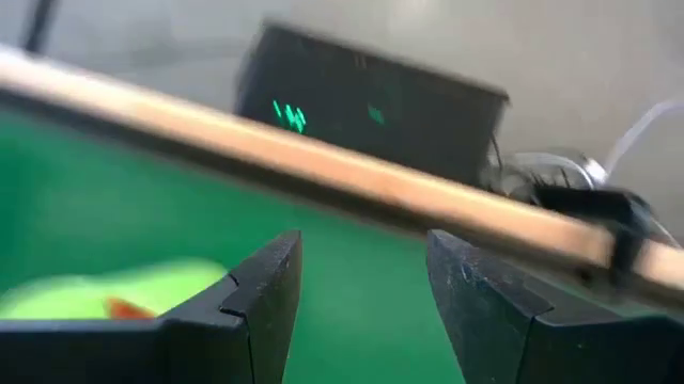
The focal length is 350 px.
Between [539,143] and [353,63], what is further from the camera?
[539,143]

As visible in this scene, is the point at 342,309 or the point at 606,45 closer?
the point at 342,309

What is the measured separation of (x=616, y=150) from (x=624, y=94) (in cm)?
16.8

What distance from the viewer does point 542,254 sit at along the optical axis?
0.246 metres

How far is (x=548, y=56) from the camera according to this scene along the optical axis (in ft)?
3.378

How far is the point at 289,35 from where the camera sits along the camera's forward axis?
62.7 centimetres

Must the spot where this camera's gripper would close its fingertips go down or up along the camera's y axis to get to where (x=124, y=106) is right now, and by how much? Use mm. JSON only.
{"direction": "up", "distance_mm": 86}

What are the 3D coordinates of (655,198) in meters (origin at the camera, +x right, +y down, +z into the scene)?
(0.937, 0.024, 1.015)

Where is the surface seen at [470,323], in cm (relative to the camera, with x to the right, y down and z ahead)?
(3.0, 3.0, 7.9)

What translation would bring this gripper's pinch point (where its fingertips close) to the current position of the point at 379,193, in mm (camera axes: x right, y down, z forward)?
(20, -17, 148)

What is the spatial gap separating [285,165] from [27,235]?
0.756ft

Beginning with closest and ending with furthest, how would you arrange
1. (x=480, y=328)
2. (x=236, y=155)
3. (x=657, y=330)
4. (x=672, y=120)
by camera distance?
(x=657, y=330)
(x=480, y=328)
(x=236, y=155)
(x=672, y=120)

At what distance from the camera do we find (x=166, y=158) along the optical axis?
27.7 centimetres

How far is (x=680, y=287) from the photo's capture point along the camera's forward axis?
242mm

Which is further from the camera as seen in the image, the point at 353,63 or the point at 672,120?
the point at 672,120

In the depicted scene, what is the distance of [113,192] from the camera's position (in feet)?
0.928

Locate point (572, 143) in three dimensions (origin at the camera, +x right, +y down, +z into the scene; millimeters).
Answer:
(697, -142, 1027)

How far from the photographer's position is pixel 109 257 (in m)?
0.284

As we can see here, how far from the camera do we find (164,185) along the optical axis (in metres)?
0.280

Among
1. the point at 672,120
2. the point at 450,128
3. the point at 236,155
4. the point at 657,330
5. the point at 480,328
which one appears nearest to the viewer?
the point at 657,330

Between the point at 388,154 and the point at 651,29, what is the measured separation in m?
1.004

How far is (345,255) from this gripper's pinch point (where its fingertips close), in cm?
16.5

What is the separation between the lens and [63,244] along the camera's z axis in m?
0.287

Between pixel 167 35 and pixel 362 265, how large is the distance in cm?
115.4

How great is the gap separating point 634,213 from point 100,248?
0.398m

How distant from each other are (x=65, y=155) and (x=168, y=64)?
3.157ft

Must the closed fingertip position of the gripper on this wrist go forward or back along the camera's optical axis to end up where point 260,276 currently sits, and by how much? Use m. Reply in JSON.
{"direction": "back", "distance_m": 0.036}
